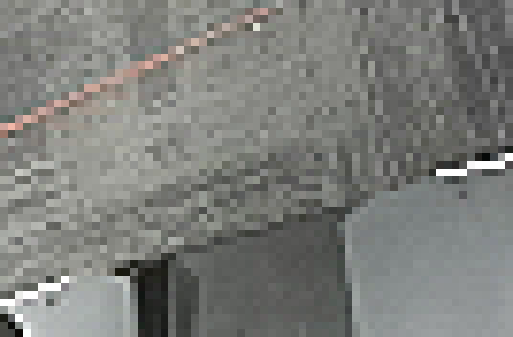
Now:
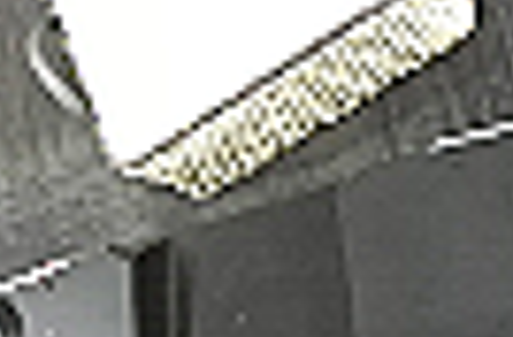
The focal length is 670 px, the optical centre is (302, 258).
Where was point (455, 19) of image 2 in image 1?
out of view
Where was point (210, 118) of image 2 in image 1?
out of view
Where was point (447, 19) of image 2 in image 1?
out of view
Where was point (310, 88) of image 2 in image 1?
out of view
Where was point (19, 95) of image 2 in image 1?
out of view
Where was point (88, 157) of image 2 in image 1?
out of view
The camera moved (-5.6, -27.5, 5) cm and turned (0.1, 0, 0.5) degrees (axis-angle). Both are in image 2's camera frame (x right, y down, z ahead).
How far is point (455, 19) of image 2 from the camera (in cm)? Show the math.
Match in image 1: out of view, so can't triangulate
Depth ≈ 67.5 cm
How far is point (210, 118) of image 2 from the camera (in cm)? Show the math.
Match in image 1: out of view, so can't triangulate
Depth ≈ 65.8 cm
